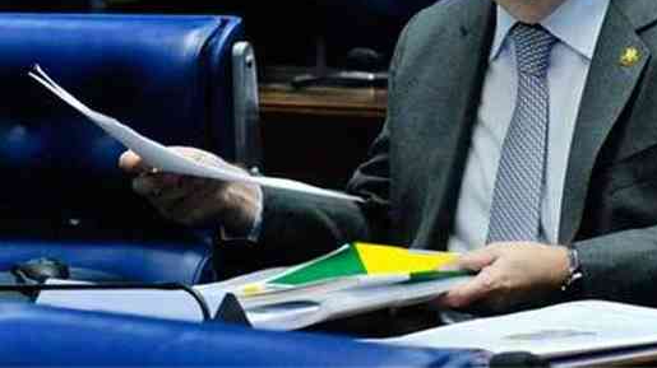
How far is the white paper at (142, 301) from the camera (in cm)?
498.0
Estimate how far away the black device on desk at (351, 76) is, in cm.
1028.9
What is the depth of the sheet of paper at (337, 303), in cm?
486.3
